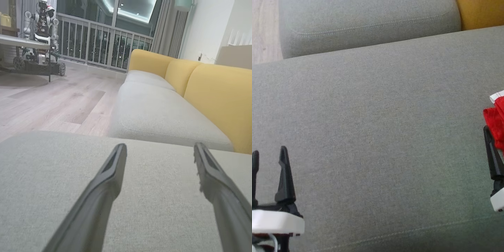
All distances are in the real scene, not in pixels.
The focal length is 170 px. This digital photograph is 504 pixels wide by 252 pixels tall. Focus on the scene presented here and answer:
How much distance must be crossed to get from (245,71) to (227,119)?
0.300 meters

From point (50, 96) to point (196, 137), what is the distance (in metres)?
1.703

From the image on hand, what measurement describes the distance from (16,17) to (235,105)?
358.5cm

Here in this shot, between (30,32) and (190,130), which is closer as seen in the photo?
(190,130)

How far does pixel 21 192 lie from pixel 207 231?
0.990ft

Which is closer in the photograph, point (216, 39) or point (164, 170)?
point (164, 170)

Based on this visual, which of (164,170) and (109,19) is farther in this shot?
(109,19)

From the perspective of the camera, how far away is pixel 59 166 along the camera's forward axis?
36.2 centimetres

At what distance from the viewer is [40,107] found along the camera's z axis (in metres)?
1.633

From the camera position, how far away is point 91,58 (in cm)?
411.9

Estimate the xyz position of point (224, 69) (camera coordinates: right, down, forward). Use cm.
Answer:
(68.6, -40.6, 111.3)

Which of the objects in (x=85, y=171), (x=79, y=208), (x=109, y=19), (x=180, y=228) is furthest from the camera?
(x=109, y=19)

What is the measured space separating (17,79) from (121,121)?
2.099 metres

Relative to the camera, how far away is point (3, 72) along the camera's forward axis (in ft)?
8.358

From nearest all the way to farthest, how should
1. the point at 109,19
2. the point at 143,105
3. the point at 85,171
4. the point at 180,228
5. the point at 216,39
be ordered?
the point at 180,228 < the point at 85,171 < the point at 143,105 < the point at 216,39 < the point at 109,19

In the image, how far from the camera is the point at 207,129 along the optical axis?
0.769m

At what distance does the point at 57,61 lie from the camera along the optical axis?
307.2cm

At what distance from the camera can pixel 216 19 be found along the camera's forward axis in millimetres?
1966

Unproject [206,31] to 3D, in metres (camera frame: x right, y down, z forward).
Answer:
(1.101, -1.315, 2.225)

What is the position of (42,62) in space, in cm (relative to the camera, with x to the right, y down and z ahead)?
(-123.9, -96.3, 286.6)

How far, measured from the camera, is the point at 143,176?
1.150ft

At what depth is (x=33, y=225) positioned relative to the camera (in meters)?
0.243

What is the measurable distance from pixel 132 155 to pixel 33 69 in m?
2.852
